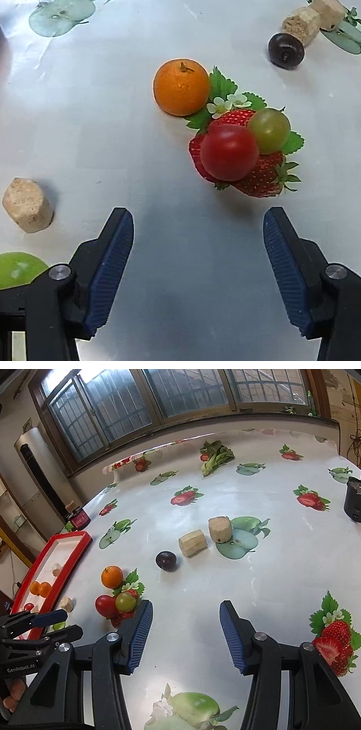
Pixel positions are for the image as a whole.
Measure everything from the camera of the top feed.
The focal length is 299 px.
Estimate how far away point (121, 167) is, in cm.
16.4
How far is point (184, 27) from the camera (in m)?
0.229
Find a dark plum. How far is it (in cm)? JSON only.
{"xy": [286, 51], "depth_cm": 20.7}
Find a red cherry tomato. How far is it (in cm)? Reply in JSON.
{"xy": [230, 152], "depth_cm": 14.8}
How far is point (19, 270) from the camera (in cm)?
12.5
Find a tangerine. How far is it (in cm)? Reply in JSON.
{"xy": [181, 87], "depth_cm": 16.6}
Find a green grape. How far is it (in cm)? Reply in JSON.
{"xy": [269, 130], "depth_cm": 16.7}
